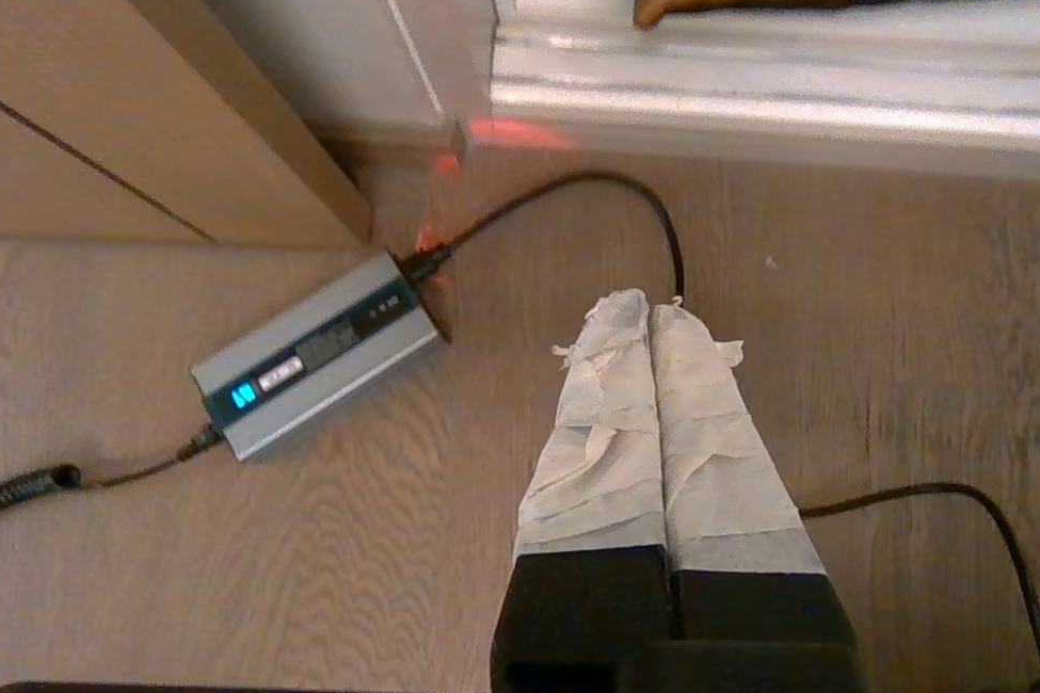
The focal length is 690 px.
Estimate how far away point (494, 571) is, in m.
0.643
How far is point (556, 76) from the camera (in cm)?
66.4
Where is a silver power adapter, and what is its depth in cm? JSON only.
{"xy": [301, 366], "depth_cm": 63.1}
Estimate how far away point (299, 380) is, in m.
0.629
